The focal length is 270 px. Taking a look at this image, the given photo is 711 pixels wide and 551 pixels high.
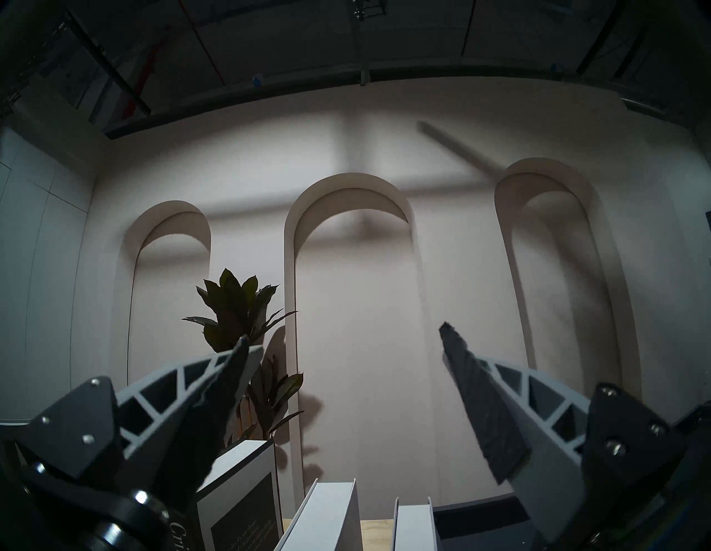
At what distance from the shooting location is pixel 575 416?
0.062 metres

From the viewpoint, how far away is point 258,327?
1464mm

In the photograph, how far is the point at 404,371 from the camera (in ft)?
5.126

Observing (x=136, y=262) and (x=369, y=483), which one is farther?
(x=136, y=262)

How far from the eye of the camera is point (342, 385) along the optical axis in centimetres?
158.3

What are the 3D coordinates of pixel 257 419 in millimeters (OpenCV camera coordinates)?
(-487, 732, 1326)

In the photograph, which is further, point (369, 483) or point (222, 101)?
point (222, 101)

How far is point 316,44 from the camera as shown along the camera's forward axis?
308.7 cm

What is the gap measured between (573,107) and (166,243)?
129.82 inches

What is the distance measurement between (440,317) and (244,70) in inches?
160.01

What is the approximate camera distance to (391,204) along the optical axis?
1.837m

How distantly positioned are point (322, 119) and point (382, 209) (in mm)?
783

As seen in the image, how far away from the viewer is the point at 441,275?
1490 millimetres

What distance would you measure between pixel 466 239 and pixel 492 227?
0.182m

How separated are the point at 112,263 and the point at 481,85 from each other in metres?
3.003

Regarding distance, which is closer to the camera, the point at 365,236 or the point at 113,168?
the point at 365,236

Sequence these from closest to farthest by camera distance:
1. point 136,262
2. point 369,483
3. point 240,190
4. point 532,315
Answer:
point 369,483 → point 532,315 → point 240,190 → point 136,262

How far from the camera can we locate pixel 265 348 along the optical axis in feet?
4.843

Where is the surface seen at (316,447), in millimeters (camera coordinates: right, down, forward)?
(-206, 1000, 1510)

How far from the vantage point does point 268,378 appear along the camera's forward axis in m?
1.391

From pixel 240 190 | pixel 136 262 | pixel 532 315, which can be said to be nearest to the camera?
pixel 532 315

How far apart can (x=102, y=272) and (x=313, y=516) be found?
2324mm

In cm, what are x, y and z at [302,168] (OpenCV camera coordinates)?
(-32.5, -71.6, 174.8)
